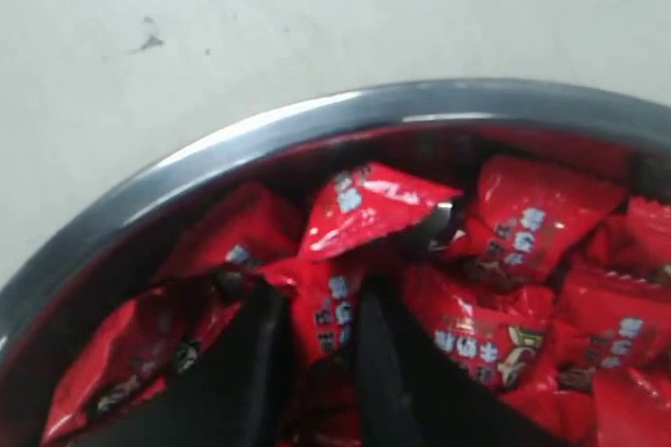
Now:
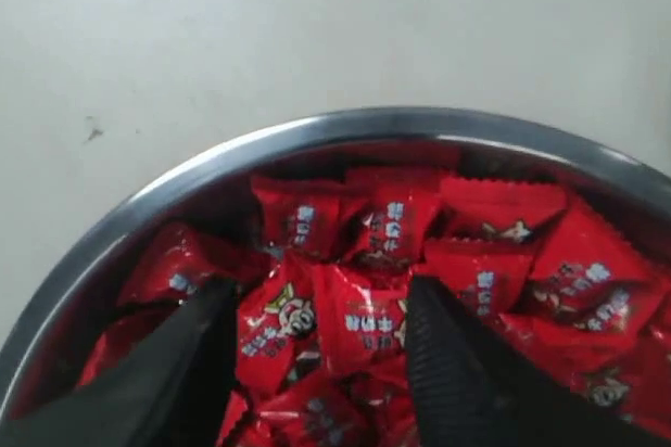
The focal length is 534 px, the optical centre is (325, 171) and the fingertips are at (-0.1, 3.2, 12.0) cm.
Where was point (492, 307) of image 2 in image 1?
[626, 360]
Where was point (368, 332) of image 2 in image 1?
[465, 357]
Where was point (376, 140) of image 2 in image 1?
[540, 129]
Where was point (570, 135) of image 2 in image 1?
out of view
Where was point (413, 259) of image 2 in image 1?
[532, 281]
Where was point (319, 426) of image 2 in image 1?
out of view
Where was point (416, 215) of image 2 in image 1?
[558, 230]
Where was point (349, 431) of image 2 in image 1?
out of view
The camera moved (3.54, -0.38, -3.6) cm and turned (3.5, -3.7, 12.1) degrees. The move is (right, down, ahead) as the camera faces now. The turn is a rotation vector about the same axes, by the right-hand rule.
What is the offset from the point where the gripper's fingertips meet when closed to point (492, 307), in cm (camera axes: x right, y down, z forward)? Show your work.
Match in image 1: (626, 360)
Lens distortion: small
Corrected for the turn = (626, 360) rotated by (-3.5, 3.7, -12.1) degrees = (719, 330)
Parallax in x = 719 − 492 = 227 px
Pixels from centre = 719 − 325 = 394 px
Depth = (focal length × move right − pixels from centre × move ahead) ÷ parallax = (534 × 3.54 − 394 × (-3.6)) ÷ 227 = (1890.36 − (-1418.4)) ÷ 227 = 3308.76 ÷ 227 = 14.6 cm
Right of the camera = (x − centre x) × depth ÷ focal length = (492 − 325) × 14.6 ÷ 534 = 4.6 cm
Down from the camera = (y − centre y) × depth ÷ focal length = (307 − 171) × 14.6 ÷ 534 = 3.7 cm
Offset = (right, down, depth) − fingertips = (4.6, 3.7, 14.6) − (-0.1, 3.2, 12.0) = (4.7, 0.5, 2.6) cm
Is that point where the fingertips would close? no
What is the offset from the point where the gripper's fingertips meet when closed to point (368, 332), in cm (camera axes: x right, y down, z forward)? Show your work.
Match in image 1: (465, 357)
Lens distortion: small
Corrected for the turn = (465, 357) rotated by (-3.5, 3.7, -12.1) degrees = (547, 360)
Parallax in x = 547 − 368 = 179 px
Pixels from centre = 547 − 325 = 222 px
Depth = (focal length × move right − pixels from centre × move ahead) ÷ parallax = (534 × 3.54 − 222 × (-3.6)) ÷ 179 = (1890.36 − (-799.2)) ÷ 179 = 2689.56 ÷ 179 = 15.0 cm
Right of the camera = (x − centre x) × depth ÷ focal length = (368 − 325) × 15.0 ÷ 534 = 1.2 cm
Down from the camera = (y − centre y) × depth ÷ focal length = (332 − 171) × 15.0 ÷ 534 = 4.5 cm
Offset = (right, down, depth) − fingertips = (1.2, 4.5, 15.0) − (-0.1, 3.2, 12.0) = (1.3, 1.3, 3.0) cm
Is that point where the fingertips would close? no
